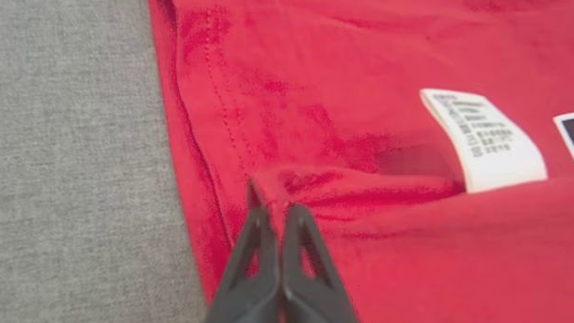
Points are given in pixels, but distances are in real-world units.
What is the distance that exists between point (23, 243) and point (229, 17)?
0.333 ft

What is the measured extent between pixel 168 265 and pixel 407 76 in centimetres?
11.0

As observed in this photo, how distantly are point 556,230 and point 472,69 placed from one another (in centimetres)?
7.1

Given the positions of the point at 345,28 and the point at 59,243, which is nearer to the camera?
the point at 59,243

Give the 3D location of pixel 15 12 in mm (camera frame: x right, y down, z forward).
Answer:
(-94, -52, 161)

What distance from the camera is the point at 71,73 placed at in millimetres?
153

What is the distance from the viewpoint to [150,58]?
6.37 inches

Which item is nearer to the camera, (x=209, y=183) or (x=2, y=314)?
(x=2, y=314)

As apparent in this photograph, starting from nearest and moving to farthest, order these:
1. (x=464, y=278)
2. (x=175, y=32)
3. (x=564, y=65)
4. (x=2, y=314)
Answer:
1. (x=2, y=314)
2. (x=464, y=278)
3. (x=175, y=32)
4. (x=564, y=65)

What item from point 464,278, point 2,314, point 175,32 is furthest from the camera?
point 175,32

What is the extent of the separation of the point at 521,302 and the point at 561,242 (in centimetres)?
2.8

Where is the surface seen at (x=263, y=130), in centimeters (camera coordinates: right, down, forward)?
(-0.7, -1.0, 15.2)

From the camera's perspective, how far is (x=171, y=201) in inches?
5.44

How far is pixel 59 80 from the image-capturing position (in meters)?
0.151

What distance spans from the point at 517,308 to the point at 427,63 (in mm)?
95

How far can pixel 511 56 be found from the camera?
19.3cm

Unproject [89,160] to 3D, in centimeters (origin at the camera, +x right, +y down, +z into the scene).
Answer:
(-5.9, 0.0, 13.9)

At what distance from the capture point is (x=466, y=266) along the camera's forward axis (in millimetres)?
142

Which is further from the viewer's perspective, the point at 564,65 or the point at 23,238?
the point at 564,65

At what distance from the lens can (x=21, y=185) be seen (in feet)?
0.433

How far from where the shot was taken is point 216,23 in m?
0.167

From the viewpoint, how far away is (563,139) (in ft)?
0.576

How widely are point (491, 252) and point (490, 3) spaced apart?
4.72 inches
